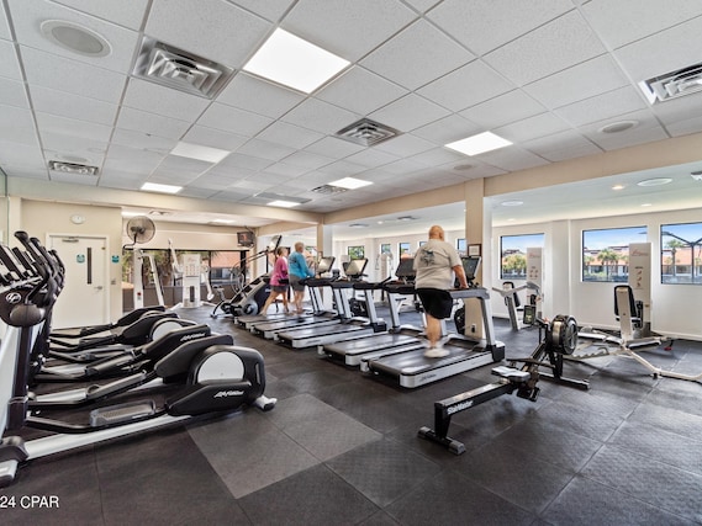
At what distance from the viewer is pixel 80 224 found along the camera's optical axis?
7207 mm

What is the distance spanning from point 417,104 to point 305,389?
3.12 meters

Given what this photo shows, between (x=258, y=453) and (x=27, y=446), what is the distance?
1452mm

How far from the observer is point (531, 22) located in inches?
84.6

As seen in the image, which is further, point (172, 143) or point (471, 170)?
point (471, 170)

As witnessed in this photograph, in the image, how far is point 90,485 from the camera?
2.08 meters

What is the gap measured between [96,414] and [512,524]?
2.85m

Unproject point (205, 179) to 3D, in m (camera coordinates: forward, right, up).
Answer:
(6.23, -2.59, 1.50)

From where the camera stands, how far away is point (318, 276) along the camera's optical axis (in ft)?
24.4

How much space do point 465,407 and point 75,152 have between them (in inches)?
226

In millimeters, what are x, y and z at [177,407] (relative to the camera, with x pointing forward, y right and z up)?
(2700, -1340, -1119)

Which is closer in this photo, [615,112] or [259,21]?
[259,21]

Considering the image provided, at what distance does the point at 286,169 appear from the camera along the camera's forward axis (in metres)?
5.57

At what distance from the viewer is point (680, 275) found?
6.23 m

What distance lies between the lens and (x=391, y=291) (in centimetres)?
502

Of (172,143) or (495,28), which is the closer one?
(495,28)

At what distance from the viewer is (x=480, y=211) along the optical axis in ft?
19.2

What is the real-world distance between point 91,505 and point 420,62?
11.6 feet

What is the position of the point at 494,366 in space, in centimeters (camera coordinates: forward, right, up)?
(441, 190, -137)

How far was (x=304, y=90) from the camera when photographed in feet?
10.1

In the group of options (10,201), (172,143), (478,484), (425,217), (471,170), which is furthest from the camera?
(425,217)

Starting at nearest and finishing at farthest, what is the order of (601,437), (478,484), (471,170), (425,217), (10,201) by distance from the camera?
1. (478,484)
2. (601,437)
3. (471,170)
4. (10,201)
5. (425,217)

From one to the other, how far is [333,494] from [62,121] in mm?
4529
